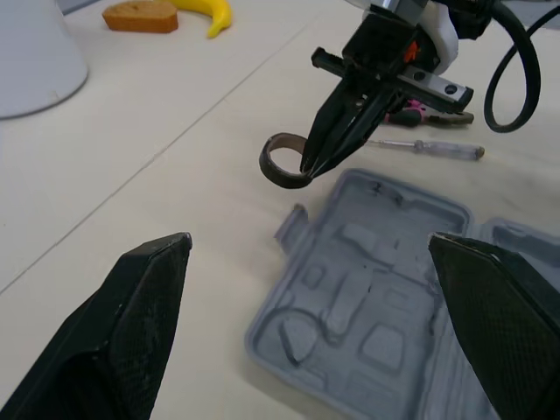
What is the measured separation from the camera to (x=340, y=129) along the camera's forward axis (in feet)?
0.68

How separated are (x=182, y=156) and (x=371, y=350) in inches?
10.32

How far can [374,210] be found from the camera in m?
0.31

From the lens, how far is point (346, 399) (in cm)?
21.3

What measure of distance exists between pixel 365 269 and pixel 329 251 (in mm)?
31

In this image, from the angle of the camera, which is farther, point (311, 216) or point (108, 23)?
point (108, 23)

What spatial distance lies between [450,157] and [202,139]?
10.65 inches

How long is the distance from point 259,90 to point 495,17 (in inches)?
11.45

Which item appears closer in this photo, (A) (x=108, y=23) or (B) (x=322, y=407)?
(B) (x=322, y=407)

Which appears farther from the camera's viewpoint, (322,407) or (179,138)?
(179,138)

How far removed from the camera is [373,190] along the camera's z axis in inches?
12.79

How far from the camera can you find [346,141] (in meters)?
0.21

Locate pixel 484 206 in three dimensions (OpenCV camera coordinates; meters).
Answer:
(0.191, -0.004, 0.324)

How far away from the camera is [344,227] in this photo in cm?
28.9

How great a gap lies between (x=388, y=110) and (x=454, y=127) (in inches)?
7.95

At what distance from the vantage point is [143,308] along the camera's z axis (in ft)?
0.22

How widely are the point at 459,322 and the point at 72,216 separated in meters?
0.33

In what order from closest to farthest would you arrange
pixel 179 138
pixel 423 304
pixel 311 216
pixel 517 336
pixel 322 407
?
pixel 517 336 → pixel 322 407 → pixel 423 304 → pixel 311 216 → pixel 179 138

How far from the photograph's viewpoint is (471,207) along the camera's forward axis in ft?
1.06

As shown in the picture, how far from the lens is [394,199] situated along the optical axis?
31.9 centimetres

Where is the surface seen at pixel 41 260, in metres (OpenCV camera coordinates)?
(-0.200, 0.041, 0.283)

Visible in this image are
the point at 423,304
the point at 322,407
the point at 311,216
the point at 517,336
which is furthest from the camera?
the point at 311,216

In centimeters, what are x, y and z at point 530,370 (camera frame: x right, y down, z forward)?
(4.5, 2.9, 6.2)
